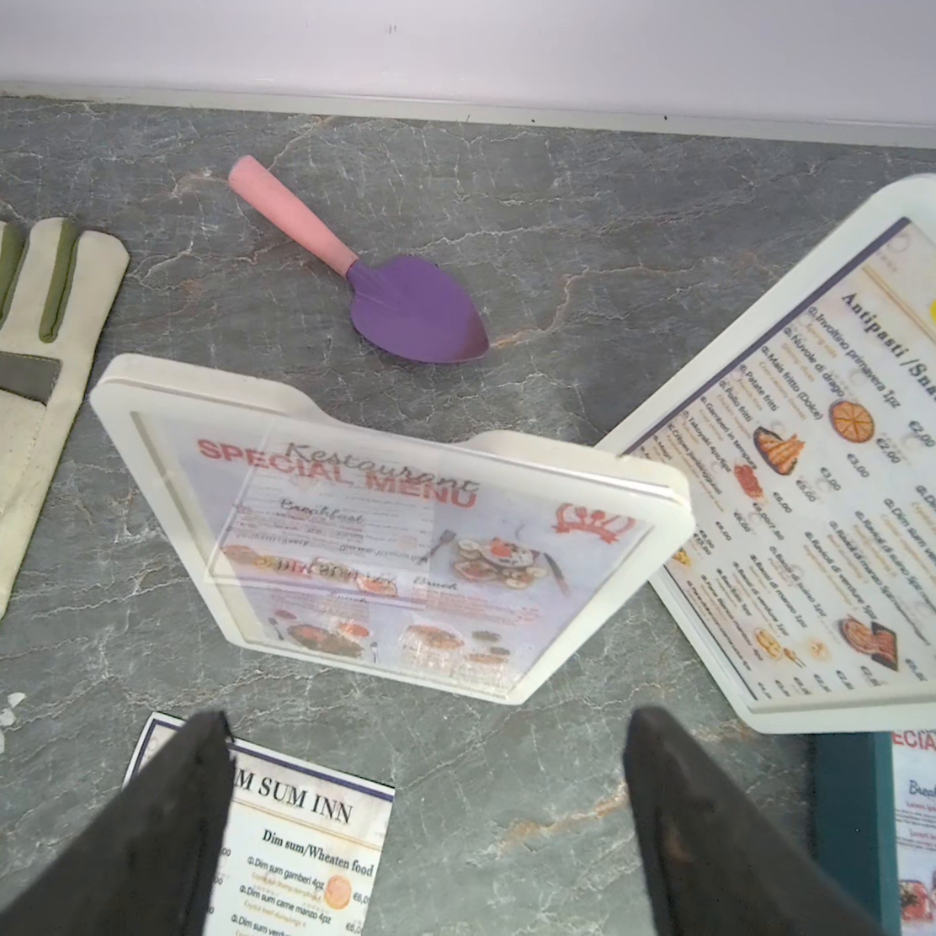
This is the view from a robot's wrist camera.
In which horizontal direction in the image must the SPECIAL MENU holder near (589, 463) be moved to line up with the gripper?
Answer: left
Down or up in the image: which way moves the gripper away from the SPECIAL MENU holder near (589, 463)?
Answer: down
